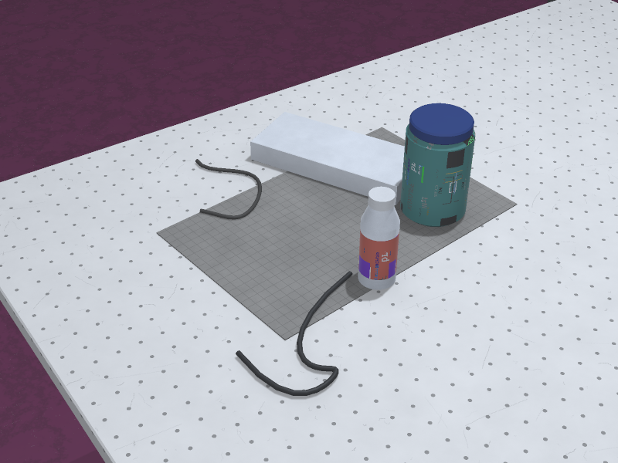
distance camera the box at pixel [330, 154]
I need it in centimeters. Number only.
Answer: 130
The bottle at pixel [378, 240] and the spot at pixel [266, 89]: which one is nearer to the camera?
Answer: bottle at pixel [378, 240]
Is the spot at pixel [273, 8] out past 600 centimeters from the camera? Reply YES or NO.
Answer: NO
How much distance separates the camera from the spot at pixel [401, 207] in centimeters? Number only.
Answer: 124
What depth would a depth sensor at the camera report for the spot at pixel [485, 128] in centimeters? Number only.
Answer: 142
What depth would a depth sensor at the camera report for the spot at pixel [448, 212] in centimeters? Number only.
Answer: 120
